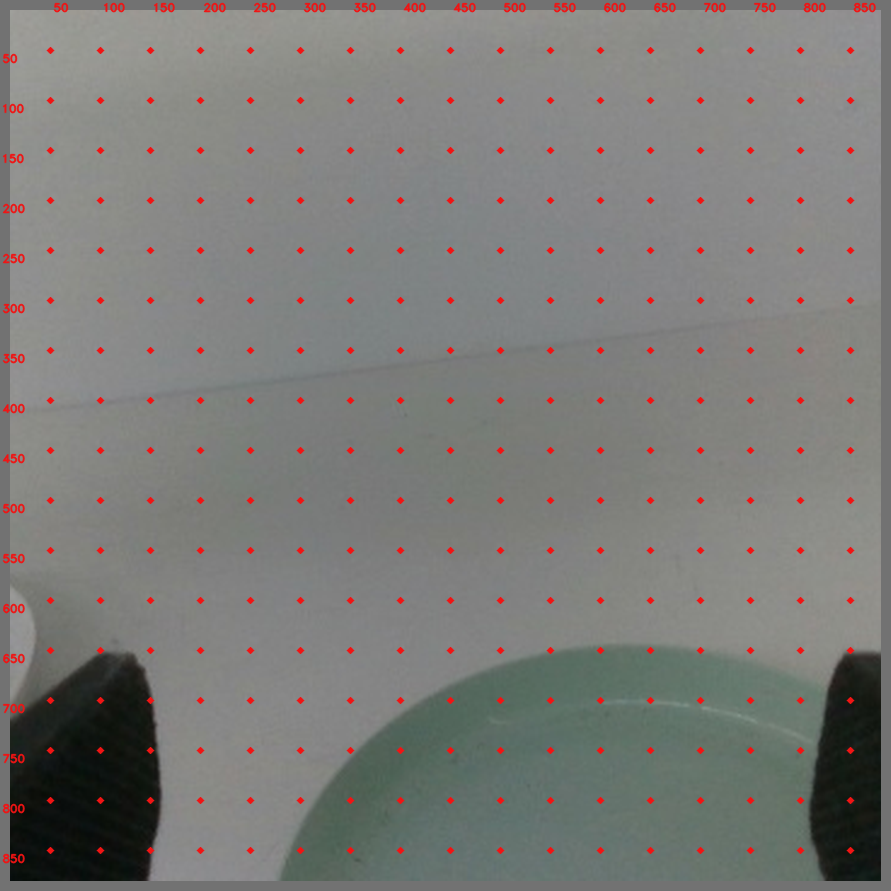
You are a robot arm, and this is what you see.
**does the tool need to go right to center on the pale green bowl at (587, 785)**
yes

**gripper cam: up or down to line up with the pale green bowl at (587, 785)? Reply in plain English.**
Down, in the camera frame.

